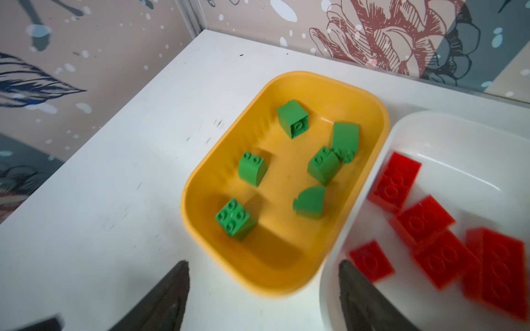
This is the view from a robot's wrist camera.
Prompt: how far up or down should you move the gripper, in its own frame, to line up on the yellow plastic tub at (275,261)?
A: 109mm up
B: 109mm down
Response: B

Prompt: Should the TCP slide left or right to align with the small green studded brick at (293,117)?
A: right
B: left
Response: A

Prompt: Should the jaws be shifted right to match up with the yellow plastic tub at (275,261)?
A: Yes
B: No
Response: A

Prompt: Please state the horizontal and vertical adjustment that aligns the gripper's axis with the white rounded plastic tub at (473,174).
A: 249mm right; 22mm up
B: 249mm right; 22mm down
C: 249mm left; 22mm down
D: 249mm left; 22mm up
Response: B

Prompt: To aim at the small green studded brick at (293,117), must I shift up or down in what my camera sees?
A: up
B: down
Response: A

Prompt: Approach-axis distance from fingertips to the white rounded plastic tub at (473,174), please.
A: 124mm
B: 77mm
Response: A

